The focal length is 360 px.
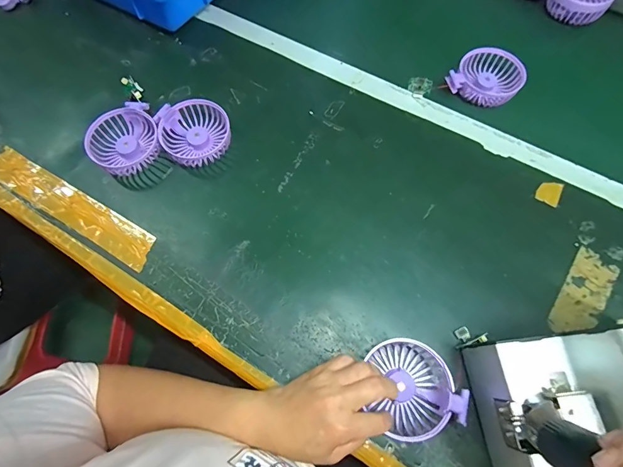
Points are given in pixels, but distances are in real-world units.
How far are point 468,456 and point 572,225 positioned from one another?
11.30 inches

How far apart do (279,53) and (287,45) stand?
21mm

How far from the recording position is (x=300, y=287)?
41.4 centimetres

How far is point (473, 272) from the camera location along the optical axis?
1.387 feet

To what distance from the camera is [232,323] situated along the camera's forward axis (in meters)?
0.397

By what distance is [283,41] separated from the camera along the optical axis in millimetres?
558

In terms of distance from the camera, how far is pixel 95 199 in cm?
45.5

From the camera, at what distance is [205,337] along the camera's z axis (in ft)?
1.282

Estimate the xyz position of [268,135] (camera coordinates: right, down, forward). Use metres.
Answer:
(-0.060, -0.135, 0.488)

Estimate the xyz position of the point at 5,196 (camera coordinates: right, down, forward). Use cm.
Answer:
(-39.5, -4.8, 44.4)

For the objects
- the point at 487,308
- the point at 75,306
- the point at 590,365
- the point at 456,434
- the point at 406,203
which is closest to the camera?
the point at 590,365

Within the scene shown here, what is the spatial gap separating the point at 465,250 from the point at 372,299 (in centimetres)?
12.6

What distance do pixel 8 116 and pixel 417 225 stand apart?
58.7 centimetres

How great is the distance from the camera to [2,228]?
553 mm

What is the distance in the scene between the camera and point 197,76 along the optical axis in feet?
1.711

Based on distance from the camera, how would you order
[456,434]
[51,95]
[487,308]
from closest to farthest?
[456,434] → [487,308] → [51,95]

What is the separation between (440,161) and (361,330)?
23.9cm

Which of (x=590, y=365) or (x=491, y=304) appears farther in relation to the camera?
(x=491, y=304)

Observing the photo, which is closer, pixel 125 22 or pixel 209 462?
pixel 209 462

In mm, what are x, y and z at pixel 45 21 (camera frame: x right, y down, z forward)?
(-437, -350, 570)

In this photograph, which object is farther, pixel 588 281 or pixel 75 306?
pixel 75 306

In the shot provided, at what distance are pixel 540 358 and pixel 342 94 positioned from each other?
390mm

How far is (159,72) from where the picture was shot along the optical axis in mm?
522
